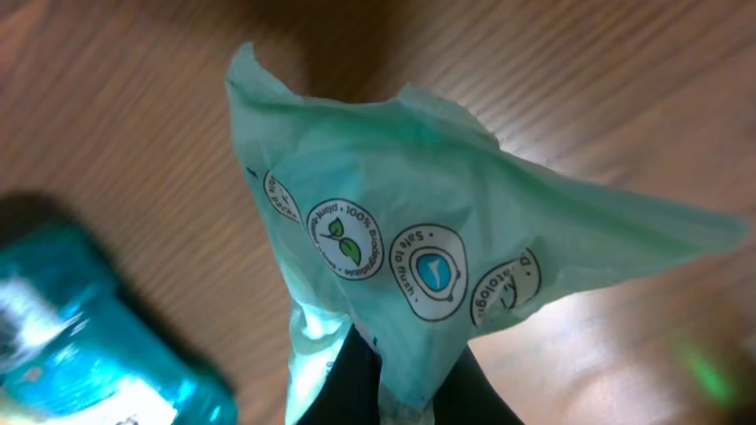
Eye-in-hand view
In the eye-in-hand camera, the up/down gap between the gripper's aim and the teal packet seen at column 435, row 236 is 0.035 metres up.
To line the gripper up with the teal packet seen at column 435, row 236, it needs to move 0.008 metres to the right.
